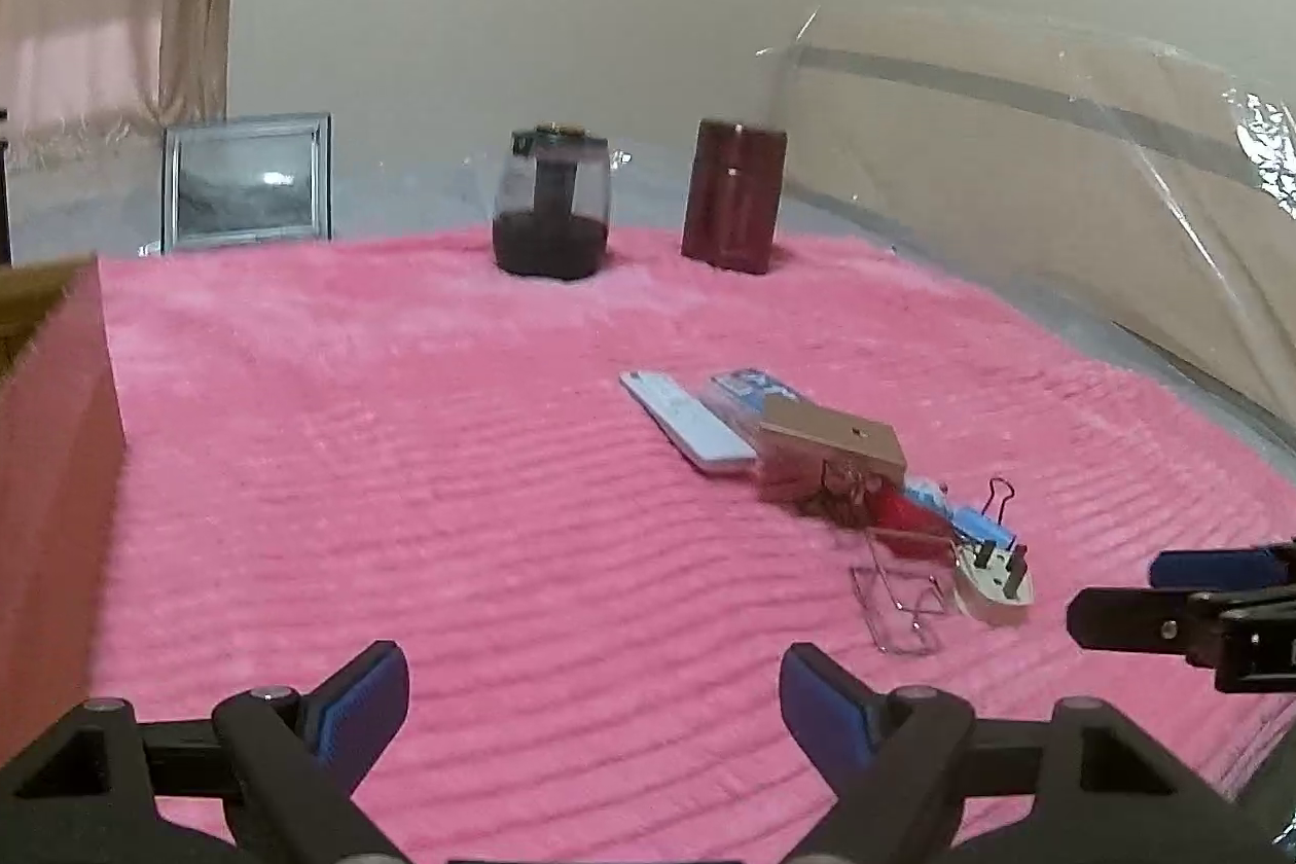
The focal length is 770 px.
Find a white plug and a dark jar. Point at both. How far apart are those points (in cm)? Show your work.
White plug: pixel (995, 585), depth ≈ 37.1 cm
Dark jar: pixel (551, 204), depth ≈ 77.5 cm
Difference in the image plane ≈ 42.9 cm
Depth difference = 77.5 - 37.1 = 40.4 cm
Total distance = √(difference in the image plane² + depth difference²) = √(42.9² + 40.4²) = 58.9 cm
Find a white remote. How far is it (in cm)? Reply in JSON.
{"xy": [685, 422], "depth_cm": 49.2}
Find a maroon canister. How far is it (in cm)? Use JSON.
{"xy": [735, 195], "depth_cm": 86.1}
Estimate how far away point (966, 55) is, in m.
1.204
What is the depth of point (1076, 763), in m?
0.068
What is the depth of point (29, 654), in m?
0.199
